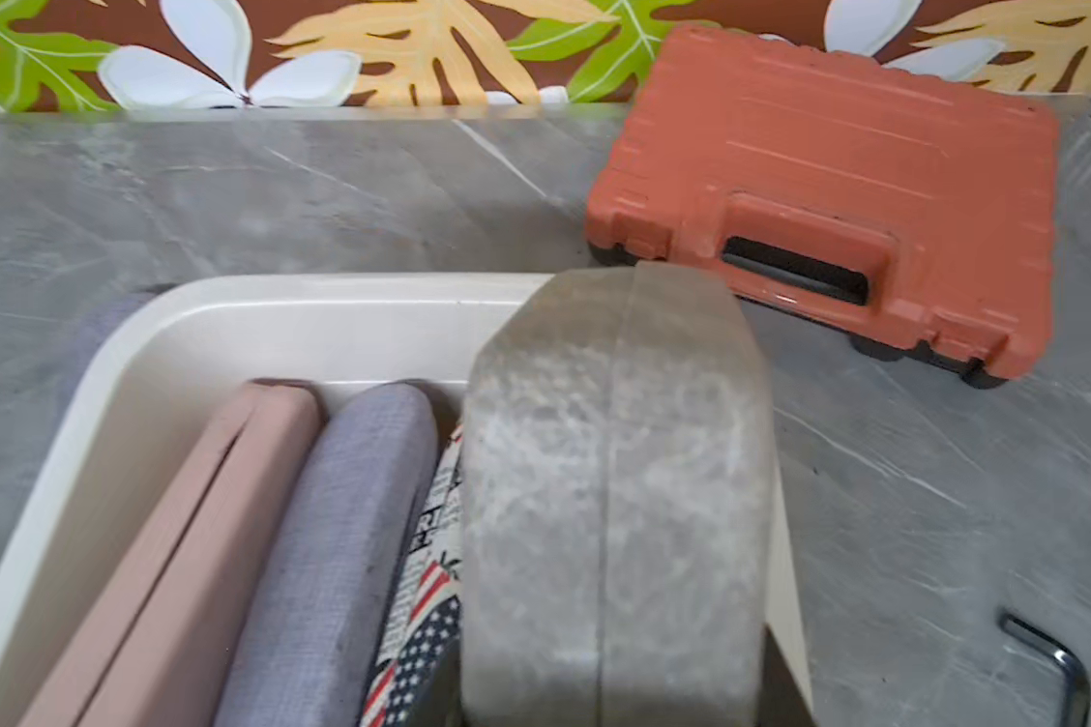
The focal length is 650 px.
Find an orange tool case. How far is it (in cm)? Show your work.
Location: (852, 186)
Edge pixels: (622, 134), (1051, 256)
Size in pixels = √((1051 − 622)² + (256 − 134)²) = 446 px
Real size ≈ 25.8 cm
Depth = focal length × real size ÷ size in pixels = 650 × 25.8 ÷ 446 = 37.6 cm
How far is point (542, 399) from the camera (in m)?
0.067
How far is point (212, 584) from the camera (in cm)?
20.2
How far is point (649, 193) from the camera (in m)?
0.403
